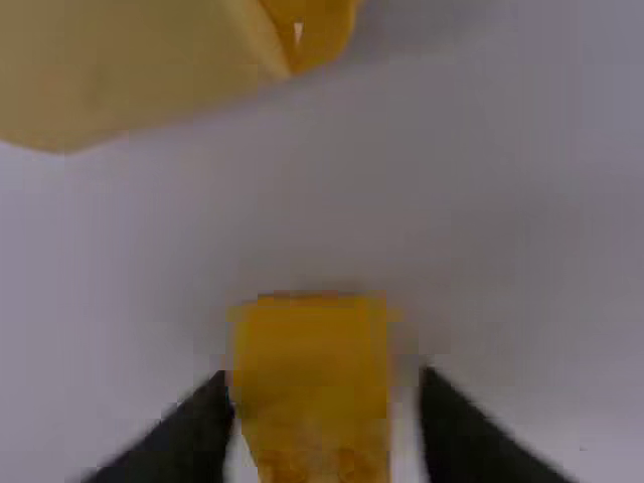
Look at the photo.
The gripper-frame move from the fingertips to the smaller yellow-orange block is 0.002 m left, 0.021 m up and 0.012 m back.
